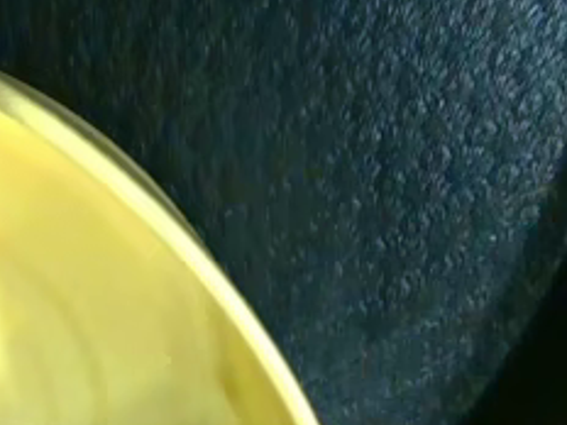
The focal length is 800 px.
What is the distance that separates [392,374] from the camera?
0.11m

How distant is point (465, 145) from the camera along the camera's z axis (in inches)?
4.04

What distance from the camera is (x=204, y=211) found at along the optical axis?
0.344 ft

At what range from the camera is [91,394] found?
0.361ft

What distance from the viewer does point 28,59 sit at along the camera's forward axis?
0.324 ft

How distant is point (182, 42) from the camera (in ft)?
0.32

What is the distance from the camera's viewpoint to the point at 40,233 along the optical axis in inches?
4.01

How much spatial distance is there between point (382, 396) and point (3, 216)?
2.27 inches

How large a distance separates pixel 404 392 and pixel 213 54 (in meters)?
0.05

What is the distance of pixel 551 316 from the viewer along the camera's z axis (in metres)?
0.11

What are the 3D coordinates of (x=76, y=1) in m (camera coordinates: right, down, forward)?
(-0.025, -0.026, 0.097)

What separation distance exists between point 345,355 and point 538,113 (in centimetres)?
4.1

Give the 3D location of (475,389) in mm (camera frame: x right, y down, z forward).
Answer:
(27, 25, 113)

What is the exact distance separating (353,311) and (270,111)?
0.03 meters

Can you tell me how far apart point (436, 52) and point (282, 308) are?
0.129 ft

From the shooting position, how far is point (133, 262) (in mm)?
103

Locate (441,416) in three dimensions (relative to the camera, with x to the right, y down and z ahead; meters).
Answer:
(0.023, 0.029, 0.114)

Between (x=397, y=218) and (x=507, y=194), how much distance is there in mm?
15
